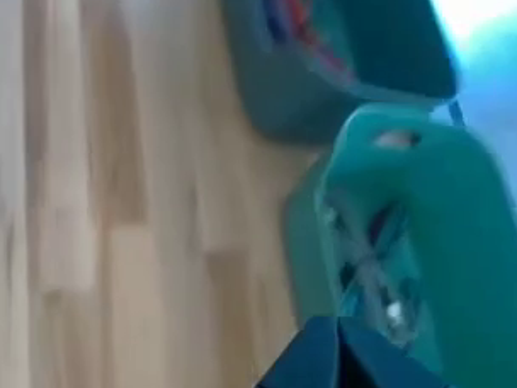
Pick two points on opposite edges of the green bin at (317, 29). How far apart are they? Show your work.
Actual size ≈ 20.3 cm
Endpoints: (230, 49), (431, 5)
Size in the image = √((431 - 230)² + (49 - 5)²) = 206 px
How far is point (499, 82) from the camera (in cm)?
254.1
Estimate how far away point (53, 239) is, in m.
0.382
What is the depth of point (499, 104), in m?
2.475
